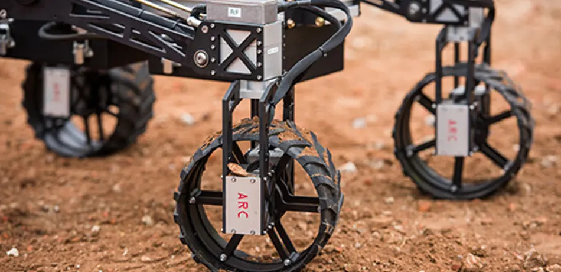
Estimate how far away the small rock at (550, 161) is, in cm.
563.3
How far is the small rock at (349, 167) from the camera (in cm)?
550.8
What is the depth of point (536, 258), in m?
3.964
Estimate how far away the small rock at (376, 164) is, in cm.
568.4
